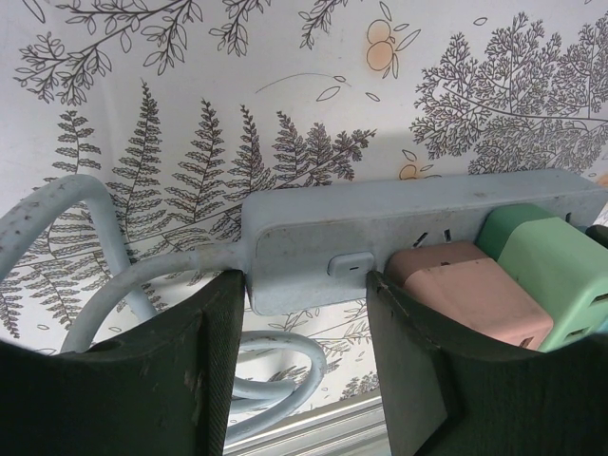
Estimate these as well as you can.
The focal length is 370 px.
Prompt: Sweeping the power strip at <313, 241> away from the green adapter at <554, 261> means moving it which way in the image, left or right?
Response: Left

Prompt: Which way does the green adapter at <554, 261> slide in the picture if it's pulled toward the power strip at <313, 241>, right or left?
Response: Left

